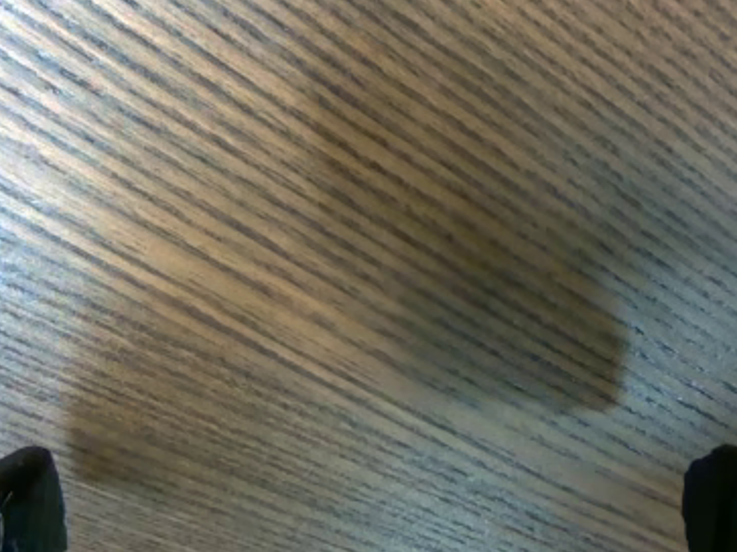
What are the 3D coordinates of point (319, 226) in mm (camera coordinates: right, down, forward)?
(-7, -7, 93)

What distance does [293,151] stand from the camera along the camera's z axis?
0.089 meters

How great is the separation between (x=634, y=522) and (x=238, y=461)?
2.79 inches

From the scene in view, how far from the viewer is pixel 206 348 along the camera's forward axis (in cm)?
9.9

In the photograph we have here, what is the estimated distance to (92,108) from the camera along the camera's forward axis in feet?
0.280

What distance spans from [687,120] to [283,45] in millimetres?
57

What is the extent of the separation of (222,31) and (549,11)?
0.042 meters

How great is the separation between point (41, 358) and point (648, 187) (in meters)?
0.092

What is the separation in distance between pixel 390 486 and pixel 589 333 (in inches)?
1.62

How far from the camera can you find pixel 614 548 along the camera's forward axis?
0.120 metres

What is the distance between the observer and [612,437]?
11.1 cm

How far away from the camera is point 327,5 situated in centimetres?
8.2

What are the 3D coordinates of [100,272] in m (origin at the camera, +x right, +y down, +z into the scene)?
(-0.038, -0.001, 0.094)

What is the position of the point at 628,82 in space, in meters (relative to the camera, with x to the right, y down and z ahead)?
(0.036, -0.027, 0.088)

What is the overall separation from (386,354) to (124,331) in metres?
0.039

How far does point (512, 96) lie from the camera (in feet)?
0.289

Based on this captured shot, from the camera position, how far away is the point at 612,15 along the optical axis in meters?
0.085

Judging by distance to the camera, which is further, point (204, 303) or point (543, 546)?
point (543, 546)

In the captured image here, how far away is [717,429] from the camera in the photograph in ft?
0.366

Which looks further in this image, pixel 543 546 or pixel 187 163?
pixel 543 546
